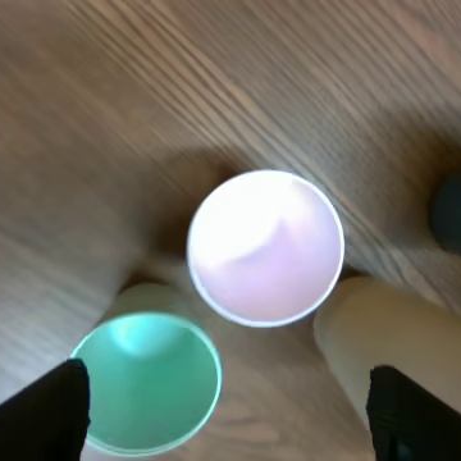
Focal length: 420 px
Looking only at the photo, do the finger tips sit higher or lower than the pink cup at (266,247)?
Lower.

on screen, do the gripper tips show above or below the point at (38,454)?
Above.

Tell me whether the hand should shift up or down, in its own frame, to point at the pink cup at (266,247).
Down.

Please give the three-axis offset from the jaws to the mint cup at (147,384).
5.3 cm left, 12.9 cm down, 12.2 cm forward.

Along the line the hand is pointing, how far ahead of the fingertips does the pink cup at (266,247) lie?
~17.1 cm.

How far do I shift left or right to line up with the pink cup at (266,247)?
2.3 cm right.

